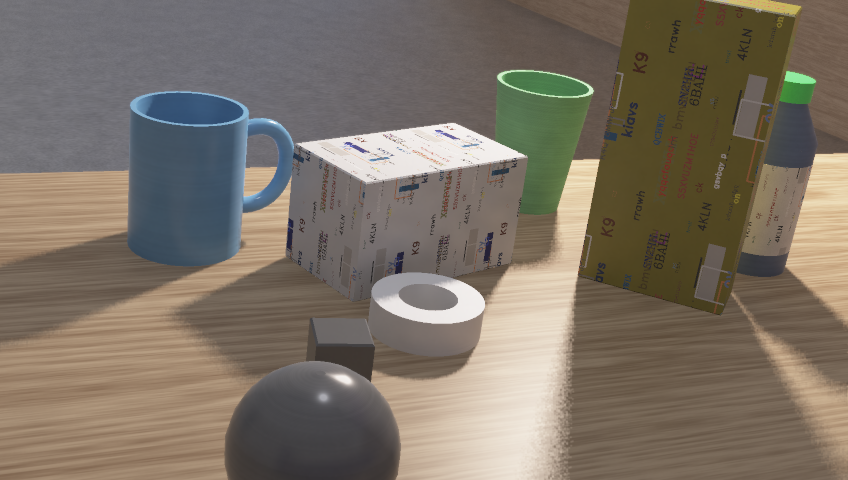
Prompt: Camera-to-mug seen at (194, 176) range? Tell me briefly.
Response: Estimated at 0.619 meters.

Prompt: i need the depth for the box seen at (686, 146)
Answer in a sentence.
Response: The camera is 0.641 meters from the box seen at (686, 146).

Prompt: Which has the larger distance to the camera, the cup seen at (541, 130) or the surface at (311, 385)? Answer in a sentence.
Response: I think the cup seen at (541, 130).

